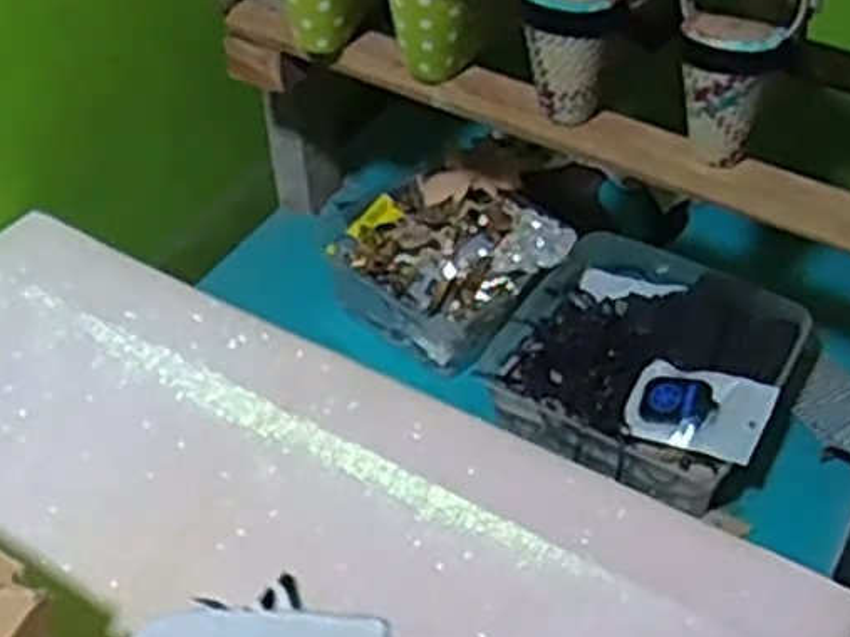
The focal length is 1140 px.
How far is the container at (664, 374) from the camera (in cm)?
85.7
